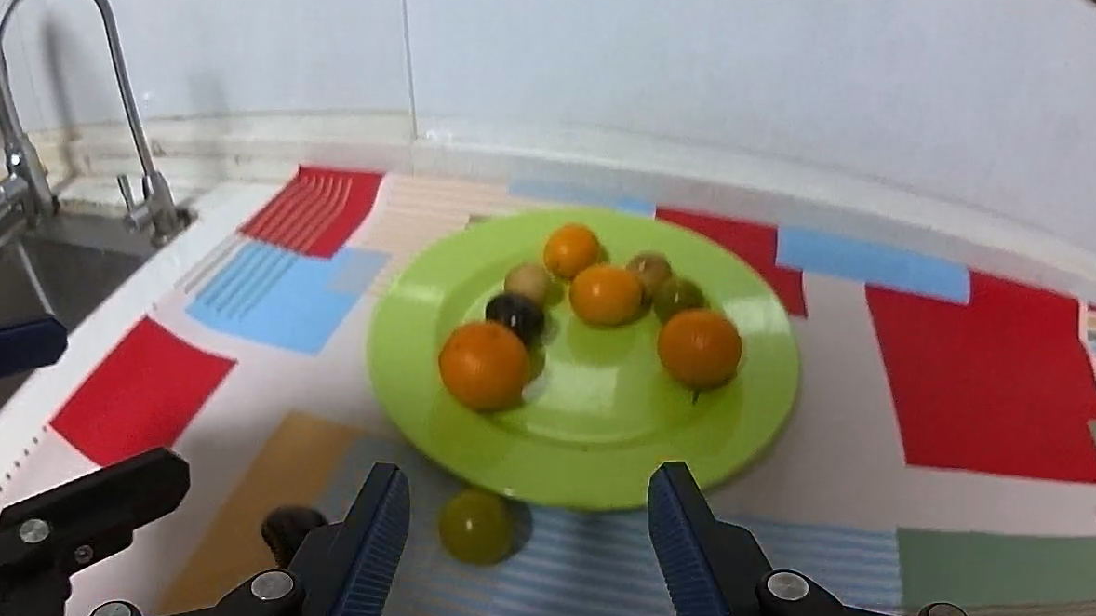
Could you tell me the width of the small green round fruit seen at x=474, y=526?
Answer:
29 mm.
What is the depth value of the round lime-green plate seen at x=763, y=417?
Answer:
236 mm.
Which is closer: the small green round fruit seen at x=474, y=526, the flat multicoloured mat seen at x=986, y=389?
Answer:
The small green round fruit.
